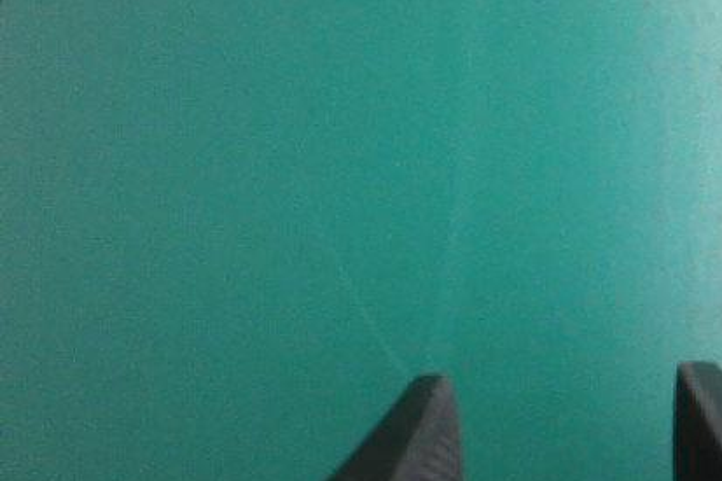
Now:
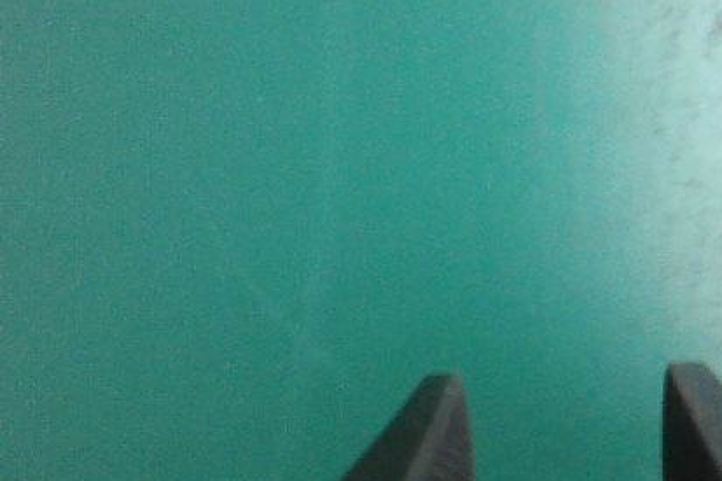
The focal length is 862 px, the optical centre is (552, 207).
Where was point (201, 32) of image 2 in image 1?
[345, 101]
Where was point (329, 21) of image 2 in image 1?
[467, 100]
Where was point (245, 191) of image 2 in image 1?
[373, 253]
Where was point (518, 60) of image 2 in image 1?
[646, 149]
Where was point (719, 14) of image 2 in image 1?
out of view
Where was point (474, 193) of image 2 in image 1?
[595, 273]
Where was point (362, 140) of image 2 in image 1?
[489, 213]
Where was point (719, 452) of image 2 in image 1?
on the gripper
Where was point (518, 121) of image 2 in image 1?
[642, 207]
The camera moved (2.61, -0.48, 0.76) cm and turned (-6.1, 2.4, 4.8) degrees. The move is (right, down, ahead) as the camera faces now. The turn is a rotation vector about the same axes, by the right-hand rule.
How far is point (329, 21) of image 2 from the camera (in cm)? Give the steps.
In image 1: (467, 100)
Lens distortion: small
With the camera's turn undone = (467, 100) rotated by (6.1, -2.4, -4.8) degrees = (416, 14)
Parallax in x = 416 - 329 = 87 px
Pixels from centre = 416 - 552 = -136 px
Depth = (focal length * move right - pixels from centre * move ahead) / parallax = (862 * 2.61 - (-136) * 0.76) / 87 = (2249.82 - (-103.36)) / 87 = 2353.18 / 87 = 27.0 cm
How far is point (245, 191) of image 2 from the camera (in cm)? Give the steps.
In image 1: (373, 253)
Lens distortion: small
With the camera's turn undone = (373, 253) rotated by (6.1, -2.4, -4.8) degrees = (336, 178)
Parallax in x = 336 - 245 = 91 px
Pixels from centre = 336 - 552 = -216 px
Depth = (focal length * move right - pixels from centre * move ahead) / parallax = (862 * 2.61 - (-216) * 0.76) / 91 = (2249.82 - (-164.16)) / 91 = 2413.98 / 91 = 26.5 cm
